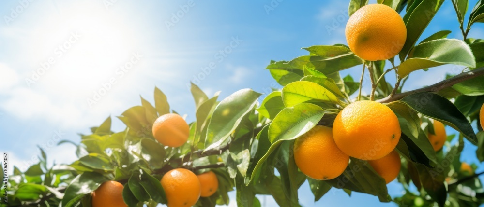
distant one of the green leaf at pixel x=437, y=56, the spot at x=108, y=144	The spot at x=108, y=144
